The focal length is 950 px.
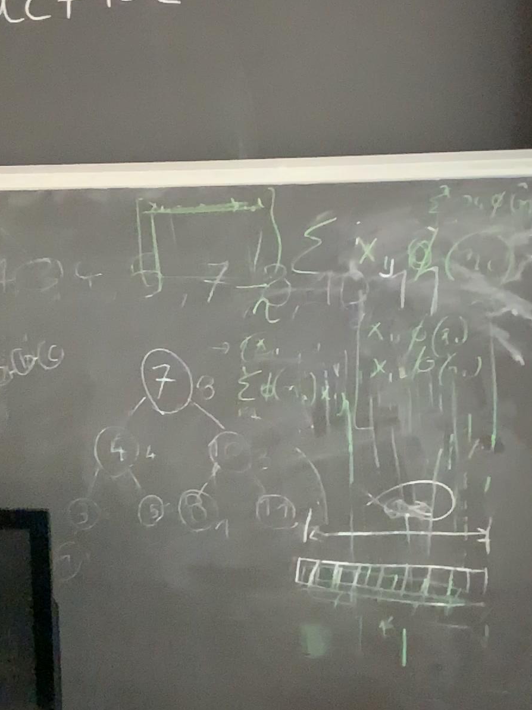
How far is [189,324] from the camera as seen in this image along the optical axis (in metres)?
1.43

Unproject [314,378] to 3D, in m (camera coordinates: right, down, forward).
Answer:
(0.07, 0.04, 1.41)

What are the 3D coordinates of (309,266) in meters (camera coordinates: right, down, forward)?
(0.06, -0.13, 1.39)

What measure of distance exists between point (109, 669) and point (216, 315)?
2.05 ft

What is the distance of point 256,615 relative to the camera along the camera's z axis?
150cm

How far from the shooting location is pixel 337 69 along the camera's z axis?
1.44 meters

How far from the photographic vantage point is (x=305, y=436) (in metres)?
1.43

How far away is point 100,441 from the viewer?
58.7 inches

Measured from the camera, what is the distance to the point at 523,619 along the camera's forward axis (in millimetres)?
1434

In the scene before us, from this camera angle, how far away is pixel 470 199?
52.6 inches

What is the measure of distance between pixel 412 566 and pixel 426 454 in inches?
6.9

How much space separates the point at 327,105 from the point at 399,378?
428 mm

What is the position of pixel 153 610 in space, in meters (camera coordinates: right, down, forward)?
(-0.18, 0.42, 1.53)

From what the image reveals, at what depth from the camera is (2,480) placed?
1530 millimetres

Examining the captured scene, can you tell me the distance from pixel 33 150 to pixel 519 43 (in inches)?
30.2

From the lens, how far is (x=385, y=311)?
4.53ft
